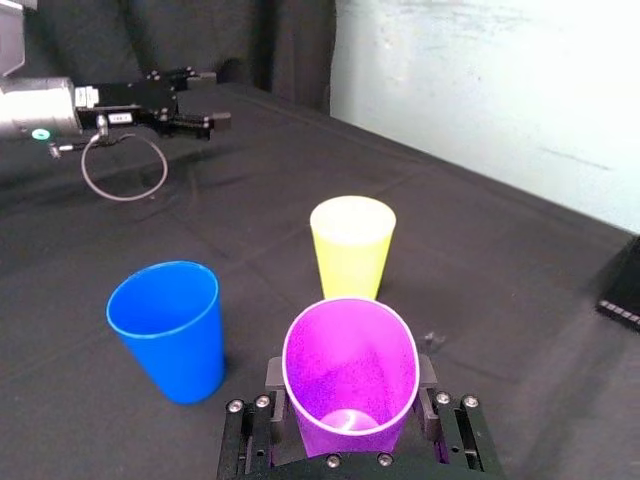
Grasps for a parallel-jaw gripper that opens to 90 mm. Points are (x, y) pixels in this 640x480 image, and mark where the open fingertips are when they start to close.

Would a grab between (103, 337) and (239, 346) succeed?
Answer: Yes

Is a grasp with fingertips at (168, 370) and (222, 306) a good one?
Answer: No

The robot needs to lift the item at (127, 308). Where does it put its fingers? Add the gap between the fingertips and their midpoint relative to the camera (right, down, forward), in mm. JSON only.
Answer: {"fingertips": [[105, 357], [239, 304]], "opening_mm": 86, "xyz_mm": [-94, 53, 251]}

